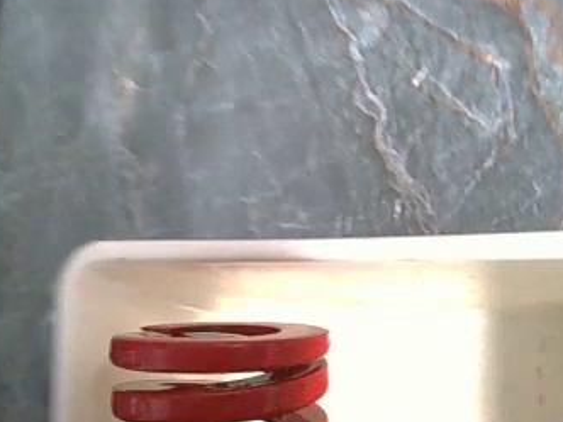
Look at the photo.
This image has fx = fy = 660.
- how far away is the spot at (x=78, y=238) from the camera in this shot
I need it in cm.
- Approx. 19.0 cm.
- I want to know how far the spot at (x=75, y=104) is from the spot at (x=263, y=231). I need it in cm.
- Approx. 7.4 cm.
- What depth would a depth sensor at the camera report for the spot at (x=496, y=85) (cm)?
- Approx. 15.0 cm.
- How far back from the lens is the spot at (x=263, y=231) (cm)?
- Approx. 16.7 cm.
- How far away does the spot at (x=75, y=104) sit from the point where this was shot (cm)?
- Approx. 19.7 cm.
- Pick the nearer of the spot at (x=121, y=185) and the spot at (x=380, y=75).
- The spot at (x=380, y=75).
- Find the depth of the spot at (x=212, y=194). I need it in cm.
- Approx. 17.5 cm.
